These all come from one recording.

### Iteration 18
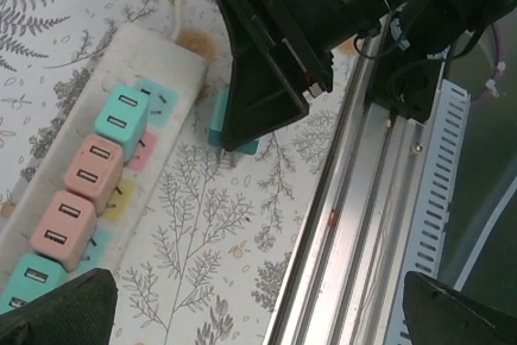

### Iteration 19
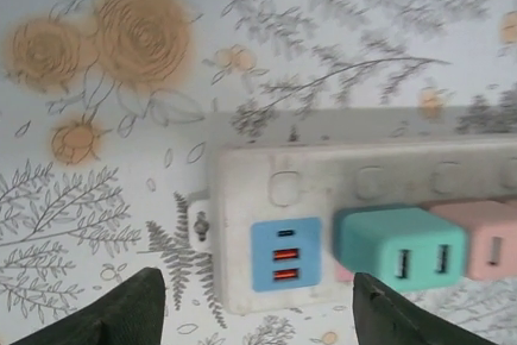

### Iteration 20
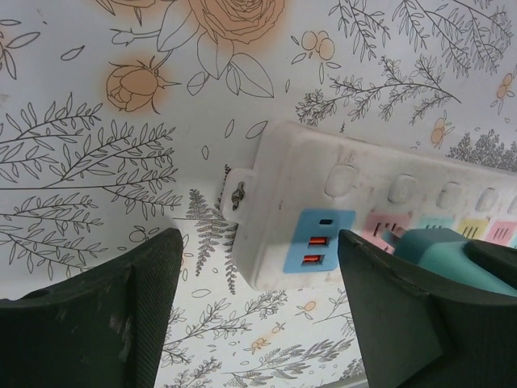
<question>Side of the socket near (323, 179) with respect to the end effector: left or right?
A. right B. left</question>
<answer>A</answer>
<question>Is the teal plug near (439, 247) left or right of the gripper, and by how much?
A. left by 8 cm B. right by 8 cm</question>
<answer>B</answer>
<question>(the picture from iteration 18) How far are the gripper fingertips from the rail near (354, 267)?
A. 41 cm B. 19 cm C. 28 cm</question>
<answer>C</answer>
